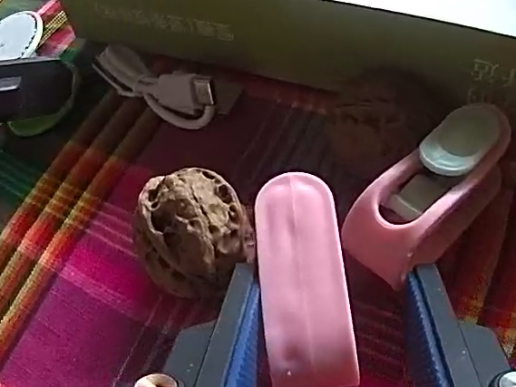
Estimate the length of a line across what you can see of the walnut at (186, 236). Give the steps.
Physical span ≈ 2.9 cm
Edges: (150, 277), (231, 186)
Span in the image = √((231 − 150)² + (277 − 186)²) = 122 px
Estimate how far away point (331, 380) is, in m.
0.10
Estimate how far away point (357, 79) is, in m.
0.15
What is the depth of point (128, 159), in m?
0.17
